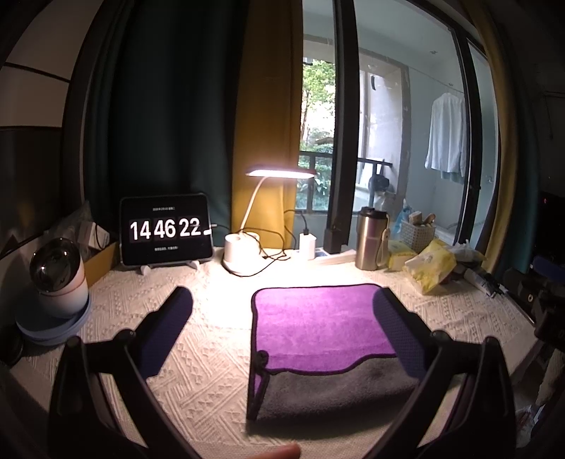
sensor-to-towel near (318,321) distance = 354 mm.
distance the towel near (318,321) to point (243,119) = 485 mm.
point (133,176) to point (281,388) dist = 610 mm.
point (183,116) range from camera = 470 mm.
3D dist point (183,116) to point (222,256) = 401 mm.
